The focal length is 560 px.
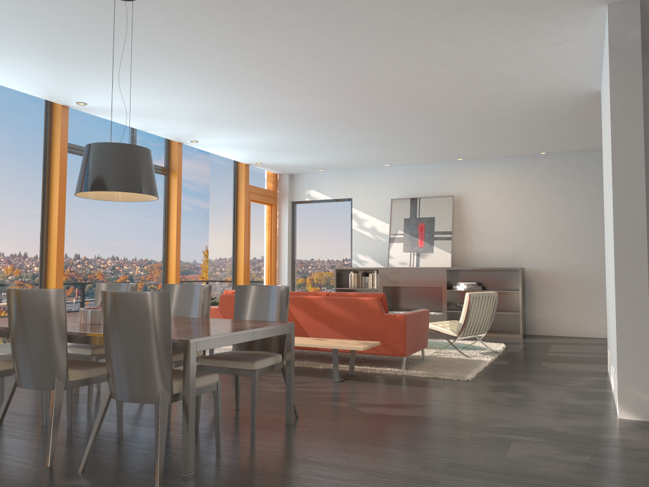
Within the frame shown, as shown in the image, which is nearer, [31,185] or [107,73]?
[107,73]

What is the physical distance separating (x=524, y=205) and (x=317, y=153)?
3.79 m

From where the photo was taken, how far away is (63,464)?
3.11 metres

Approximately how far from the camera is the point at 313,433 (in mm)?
3733

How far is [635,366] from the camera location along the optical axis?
413 cm

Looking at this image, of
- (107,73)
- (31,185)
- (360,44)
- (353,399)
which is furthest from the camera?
(31,185)

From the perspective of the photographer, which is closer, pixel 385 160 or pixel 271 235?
pixel 385 160

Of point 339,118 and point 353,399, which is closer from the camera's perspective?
point 353,399

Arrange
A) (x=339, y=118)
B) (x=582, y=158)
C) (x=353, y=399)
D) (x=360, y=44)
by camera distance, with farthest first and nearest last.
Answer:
1. (x=582, y=158)
2. (x=339, y=118)
3. (x=360, y=44)
4. (x=353, y=399)

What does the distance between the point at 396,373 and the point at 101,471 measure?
3508 mm

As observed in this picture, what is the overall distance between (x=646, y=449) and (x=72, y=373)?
3.48m

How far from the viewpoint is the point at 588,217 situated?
31.3 ft

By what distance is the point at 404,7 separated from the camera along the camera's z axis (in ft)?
14.5

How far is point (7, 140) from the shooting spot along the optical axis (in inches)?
259

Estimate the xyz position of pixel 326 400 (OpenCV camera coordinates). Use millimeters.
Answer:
(13, 1352, 4696)

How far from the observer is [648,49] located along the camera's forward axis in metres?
5.14

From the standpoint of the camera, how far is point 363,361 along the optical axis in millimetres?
6499

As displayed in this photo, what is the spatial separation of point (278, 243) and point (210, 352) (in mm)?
5911

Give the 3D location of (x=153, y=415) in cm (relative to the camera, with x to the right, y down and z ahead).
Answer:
(-127, 131, 417)

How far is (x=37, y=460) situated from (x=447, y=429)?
2.55 m

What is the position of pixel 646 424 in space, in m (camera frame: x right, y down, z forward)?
(2.29, 1.32, 3.99)

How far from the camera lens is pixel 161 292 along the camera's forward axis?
9.50 ft

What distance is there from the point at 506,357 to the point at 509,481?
14.5 ft
